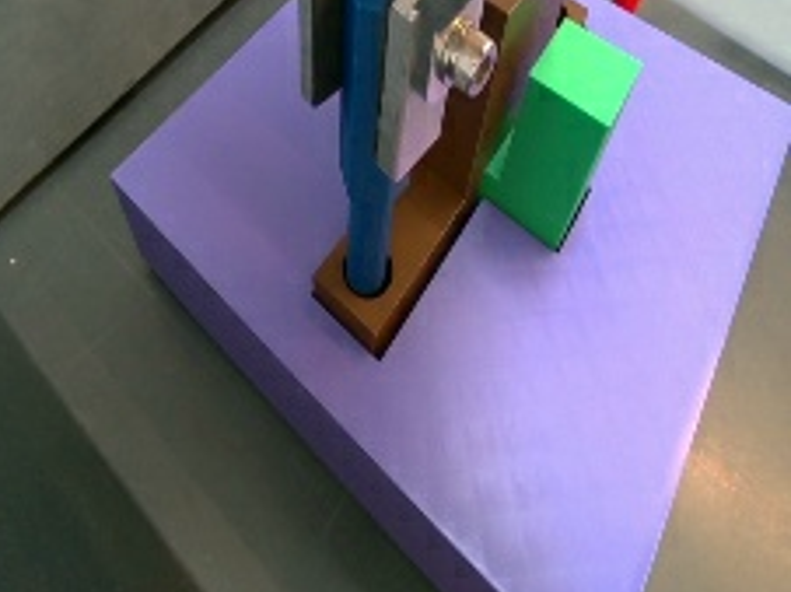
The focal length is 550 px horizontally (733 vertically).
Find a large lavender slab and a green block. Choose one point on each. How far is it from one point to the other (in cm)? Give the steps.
Large lavender slab: pixel (526, 436), depth ≈ 19.0 cm
Green block: pixel (575, 96), depth ≈ 18.7 cm
Difference in the image plane ≈ 9.0 cm
Depth difference = 19.0 − 18.7 = 0.3 cm
Total distance = √(difference in the image plane² + depth difference²) = √(9.0² + 0.3²) = 9.0 cm
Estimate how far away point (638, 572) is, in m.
0.170
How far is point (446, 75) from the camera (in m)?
0.123
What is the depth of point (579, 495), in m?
0.181
